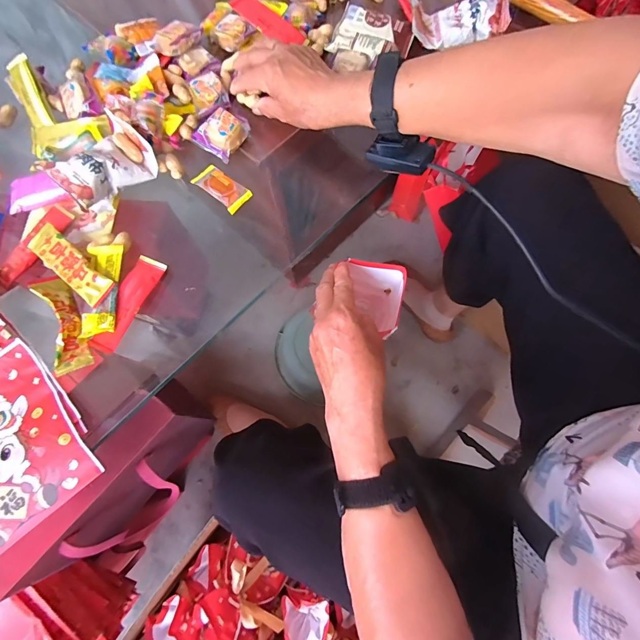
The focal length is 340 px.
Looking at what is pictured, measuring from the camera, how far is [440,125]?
30.5 centimetres

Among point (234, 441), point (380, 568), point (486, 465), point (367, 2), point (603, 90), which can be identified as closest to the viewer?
point (603, 90)

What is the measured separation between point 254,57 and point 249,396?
650 millimetres

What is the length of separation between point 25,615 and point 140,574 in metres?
0.307

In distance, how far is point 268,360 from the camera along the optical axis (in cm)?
84.0

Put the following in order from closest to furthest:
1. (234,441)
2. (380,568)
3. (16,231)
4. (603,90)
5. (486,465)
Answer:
(603,90)
(380,568)
(234,441)
(16,231)
(486,465)

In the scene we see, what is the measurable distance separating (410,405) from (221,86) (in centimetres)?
69.2

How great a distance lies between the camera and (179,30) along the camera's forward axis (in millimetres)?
427

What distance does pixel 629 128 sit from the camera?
20.6 cm

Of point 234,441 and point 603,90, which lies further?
point 234,441

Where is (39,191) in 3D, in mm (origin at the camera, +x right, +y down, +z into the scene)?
(-324, -148, 391)

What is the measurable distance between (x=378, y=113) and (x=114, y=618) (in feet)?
2.495

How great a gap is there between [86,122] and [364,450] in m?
0.488

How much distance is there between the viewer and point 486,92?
0.260 metres

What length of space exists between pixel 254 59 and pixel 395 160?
0.203 metres

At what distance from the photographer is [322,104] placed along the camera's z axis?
354mm

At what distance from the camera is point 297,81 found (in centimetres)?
36.0

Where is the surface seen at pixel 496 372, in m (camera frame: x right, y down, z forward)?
(0.408, 0.123, 0.778)

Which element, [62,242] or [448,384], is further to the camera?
[448,384]

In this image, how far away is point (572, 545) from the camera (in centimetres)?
24.1

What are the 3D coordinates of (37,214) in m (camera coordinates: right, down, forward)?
(-0.328, -0.122, 0.392)

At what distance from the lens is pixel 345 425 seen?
0.290 metres

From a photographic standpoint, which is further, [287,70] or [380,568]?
[287,70]
